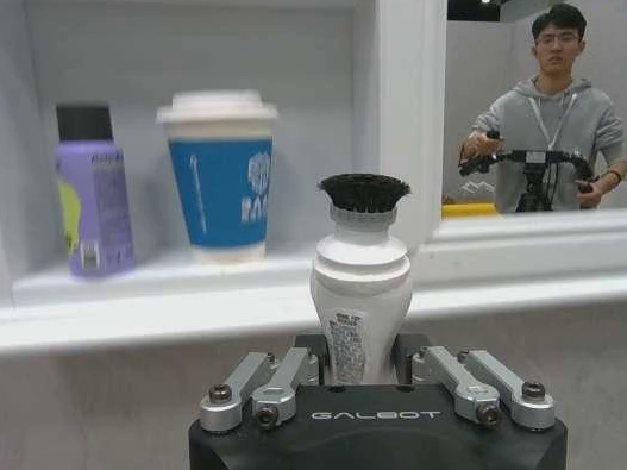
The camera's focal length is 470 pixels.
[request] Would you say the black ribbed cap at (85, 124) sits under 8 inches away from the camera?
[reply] Nope.
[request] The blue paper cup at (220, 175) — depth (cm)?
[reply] 33.6 centimetres.
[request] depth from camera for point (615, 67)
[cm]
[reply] 207.7 centimetres.
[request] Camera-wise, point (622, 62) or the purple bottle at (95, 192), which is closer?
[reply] The purple bottle at (95, 192).
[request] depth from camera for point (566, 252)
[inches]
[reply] 14.4 inches.
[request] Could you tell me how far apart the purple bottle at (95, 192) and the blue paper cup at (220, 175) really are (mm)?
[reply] 85 millimetres.
